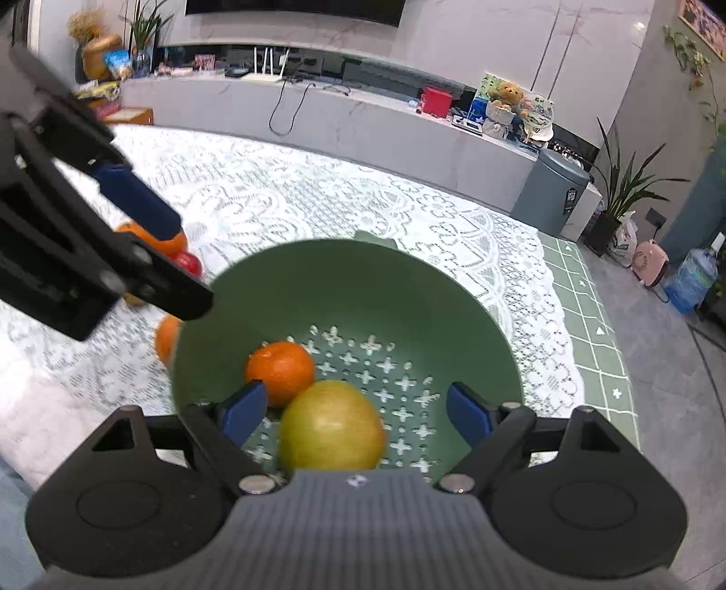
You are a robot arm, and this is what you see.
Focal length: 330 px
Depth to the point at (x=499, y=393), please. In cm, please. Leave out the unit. 19.5
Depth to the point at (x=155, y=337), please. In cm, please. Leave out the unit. 21.6
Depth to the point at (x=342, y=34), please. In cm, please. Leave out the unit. 130.9
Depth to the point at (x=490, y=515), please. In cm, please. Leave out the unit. 4.6
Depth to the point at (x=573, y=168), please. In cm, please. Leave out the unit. 110.8
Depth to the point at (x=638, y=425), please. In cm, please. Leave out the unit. 27.2
